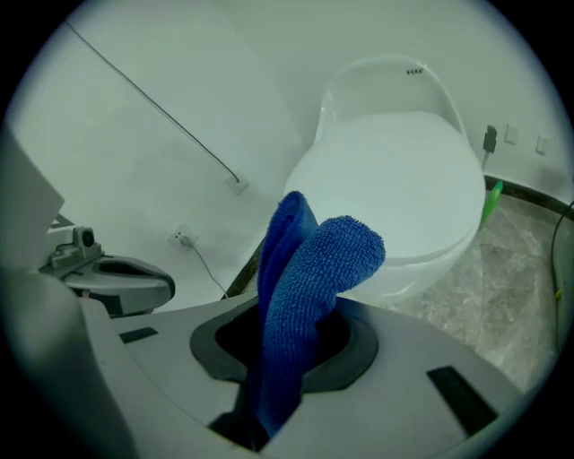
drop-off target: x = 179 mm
Prompt: How far from the camera would you say the spot at pixel (291, 129) is? (in mm) Leave out the unit.
Response: 821

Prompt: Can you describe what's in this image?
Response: A fisheye view of a grey gripper or robot body with a blue towel-like cloth at its opening, in front of a white toilet with its lid closed.

Prompt: What's the distance between the cloth seen at (305, 287) and the spot at pixel (203, 117)? (in mm) Leave out the unit.
Response: 731

Prompt: What's nearer the camera in this picture, the cloth seen at (305, 287) or the spot at pixel (203, 117)?
Response: cloth seen at (305, 287)

Prompt: Relative to the camera, is the spot at pixel (369, 266) nearer than the spot at pixel (300, 151)? Answer yes or no.
Response: yes

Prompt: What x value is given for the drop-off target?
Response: 179 mm

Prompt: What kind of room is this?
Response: A bathroom

